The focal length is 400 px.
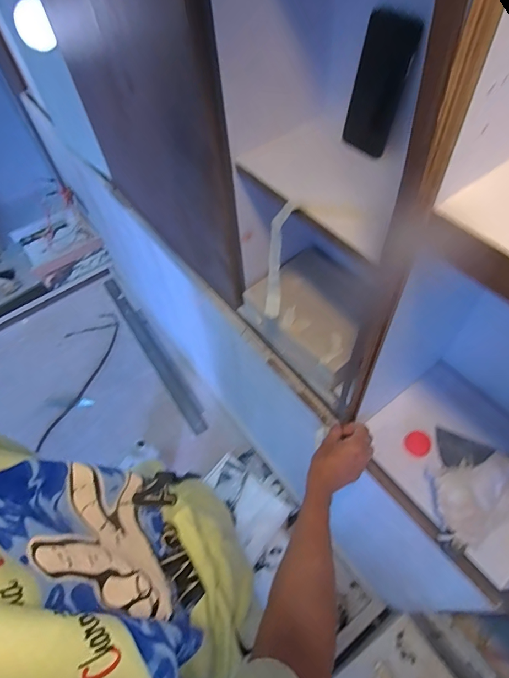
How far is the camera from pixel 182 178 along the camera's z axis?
0.839m

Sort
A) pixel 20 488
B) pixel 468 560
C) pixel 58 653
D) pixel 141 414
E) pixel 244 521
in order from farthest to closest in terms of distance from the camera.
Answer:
pixel 141 414, pixel 244 521, pixel 468 560, pixel 20 488, pixel 58 653

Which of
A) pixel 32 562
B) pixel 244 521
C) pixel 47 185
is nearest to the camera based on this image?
pixel 32 562

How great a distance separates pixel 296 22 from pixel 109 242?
5.148ft

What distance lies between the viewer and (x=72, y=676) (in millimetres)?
179

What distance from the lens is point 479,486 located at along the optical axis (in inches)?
23.57

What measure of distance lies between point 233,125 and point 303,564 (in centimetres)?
67.6

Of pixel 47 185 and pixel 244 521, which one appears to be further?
pixel 47 185

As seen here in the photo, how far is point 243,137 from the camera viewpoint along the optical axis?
705 mm

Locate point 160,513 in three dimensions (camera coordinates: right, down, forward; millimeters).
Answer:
(-91, 170, 383)

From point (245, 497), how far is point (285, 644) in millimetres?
1027

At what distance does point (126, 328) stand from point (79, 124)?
87.8cm

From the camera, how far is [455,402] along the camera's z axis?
0.748 m

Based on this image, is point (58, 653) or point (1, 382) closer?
point (58, 653)

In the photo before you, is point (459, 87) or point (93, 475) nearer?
point (459, 87)

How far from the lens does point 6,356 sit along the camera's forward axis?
177.7 cm

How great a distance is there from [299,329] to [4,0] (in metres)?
1.590

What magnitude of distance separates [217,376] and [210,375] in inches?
1.46

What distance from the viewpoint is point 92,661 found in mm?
188

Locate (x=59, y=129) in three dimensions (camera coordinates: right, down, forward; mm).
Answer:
(-820, -881, 1674)

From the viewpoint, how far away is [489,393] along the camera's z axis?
0.737 meters

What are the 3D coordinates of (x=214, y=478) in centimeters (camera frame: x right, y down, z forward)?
(-14.5, 49.9, 140.8)

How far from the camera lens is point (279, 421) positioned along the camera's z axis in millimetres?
1457
